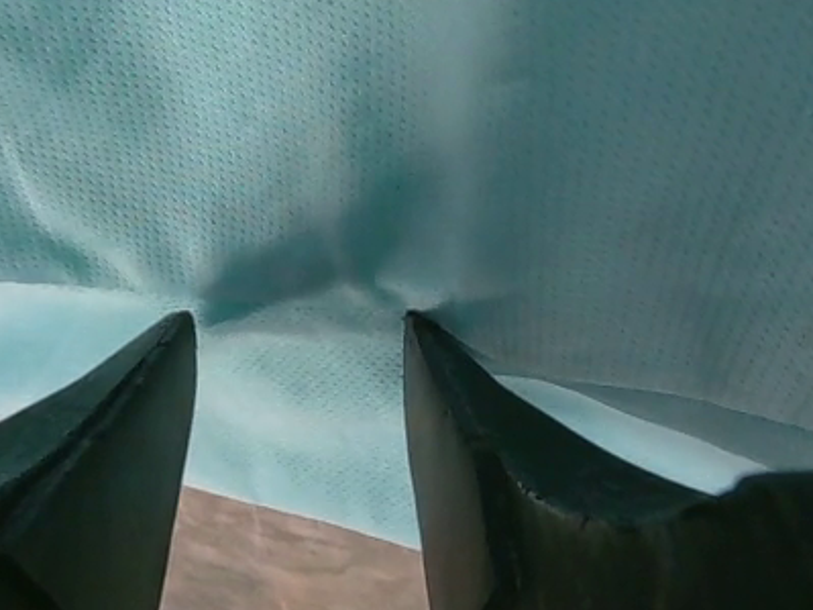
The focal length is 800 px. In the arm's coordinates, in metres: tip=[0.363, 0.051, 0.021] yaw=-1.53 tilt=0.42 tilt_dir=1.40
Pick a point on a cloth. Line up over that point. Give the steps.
Cloth: pixel (557, 49)
Going straight down, the gripper lands at: (302, 320)
Offset right in the image ≈ 0.035 m
Offset up in the image ≈ 0.066 m
Image right, in the arm's axes = (cos(yaw), sin(yaw)) = (cos(-1.53), sin(-1.53)) = (0.041, -0.999)
Image up, in the arm's axes = (-sin(yaw), cos(yaw)) = (0.999, 0.041)
Move = offset right × image right + offset up × image up = 0.035 × (0.041, -0.999) + 0.066 × (0.999, 0.041) = (0.067, -0.032) m
Target = tip + move = (0.363, 0.051) + (0.067, -0.032) = (0.430, 0.019) m
Length of the move = √(0.067² + (-0.032)²) = 0.074 m
Lined up before moving (within 0.02 m)? 0.074 ≥ 0.02, so no
